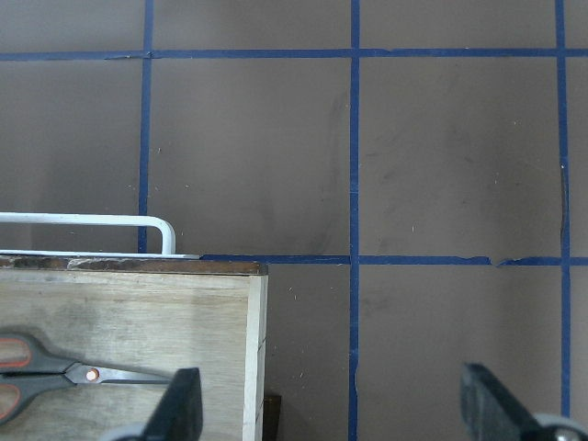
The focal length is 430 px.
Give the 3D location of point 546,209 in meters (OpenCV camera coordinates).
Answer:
(0.284, -0.015, 0.482)

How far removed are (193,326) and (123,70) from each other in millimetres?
316

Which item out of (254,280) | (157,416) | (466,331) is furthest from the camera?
(466,331)

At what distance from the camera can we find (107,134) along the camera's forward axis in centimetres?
49.3

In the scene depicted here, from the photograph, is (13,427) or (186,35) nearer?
(13,427)

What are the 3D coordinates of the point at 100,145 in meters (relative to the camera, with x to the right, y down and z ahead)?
(-0.225, -0.088, 0.492)

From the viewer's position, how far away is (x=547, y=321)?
1.569 ft

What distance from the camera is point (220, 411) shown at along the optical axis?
1.176 ft

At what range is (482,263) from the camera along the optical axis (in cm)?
48.1

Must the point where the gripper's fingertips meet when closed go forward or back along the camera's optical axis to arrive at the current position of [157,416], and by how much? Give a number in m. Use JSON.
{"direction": "back", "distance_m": 0.046}

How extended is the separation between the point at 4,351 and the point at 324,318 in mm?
306

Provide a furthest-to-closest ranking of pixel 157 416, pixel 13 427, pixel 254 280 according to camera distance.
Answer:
pixel 13 427 > pixel 254 280 > pixel 157 416

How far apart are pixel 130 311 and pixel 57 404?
0.324 ft

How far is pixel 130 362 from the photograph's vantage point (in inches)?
14.37

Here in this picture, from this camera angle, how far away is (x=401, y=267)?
48.3 centimetres

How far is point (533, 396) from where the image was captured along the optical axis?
47.6 cm

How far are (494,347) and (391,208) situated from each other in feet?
0.64

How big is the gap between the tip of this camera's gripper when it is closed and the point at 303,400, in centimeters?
35.0

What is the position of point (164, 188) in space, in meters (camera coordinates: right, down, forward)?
(-0.149, -0.038, 0.490)

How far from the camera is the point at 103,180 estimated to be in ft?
1.61

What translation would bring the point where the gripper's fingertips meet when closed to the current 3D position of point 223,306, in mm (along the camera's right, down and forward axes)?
(-74, 15, 206)

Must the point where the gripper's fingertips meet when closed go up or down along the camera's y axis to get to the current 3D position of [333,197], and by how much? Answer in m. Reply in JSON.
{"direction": "up", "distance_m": 0.085}

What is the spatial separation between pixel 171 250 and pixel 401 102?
309 mm

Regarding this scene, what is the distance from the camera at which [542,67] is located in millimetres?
486

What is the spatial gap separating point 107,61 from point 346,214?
330 millimetres

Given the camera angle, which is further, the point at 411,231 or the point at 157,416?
the point at 411,231

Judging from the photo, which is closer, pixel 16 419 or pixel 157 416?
pixel 157 416
